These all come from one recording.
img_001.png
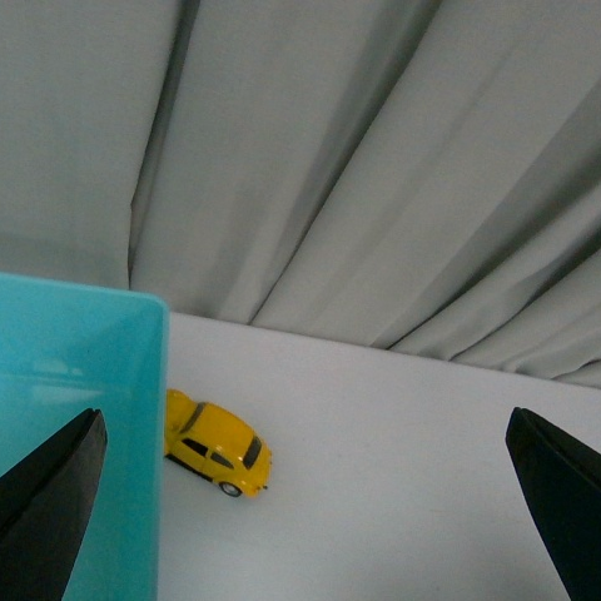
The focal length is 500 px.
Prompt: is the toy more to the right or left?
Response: left

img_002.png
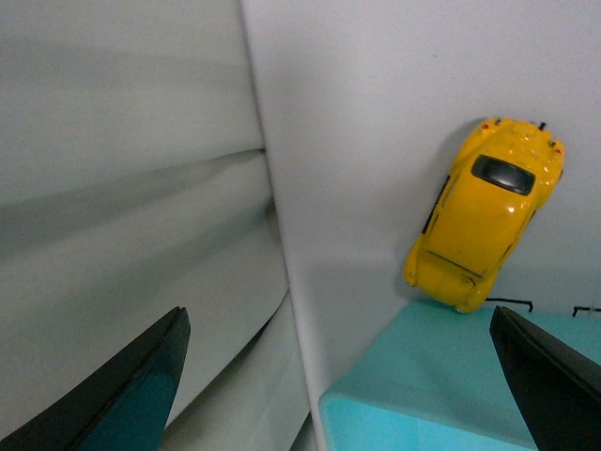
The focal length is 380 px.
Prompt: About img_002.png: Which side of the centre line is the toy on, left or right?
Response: right

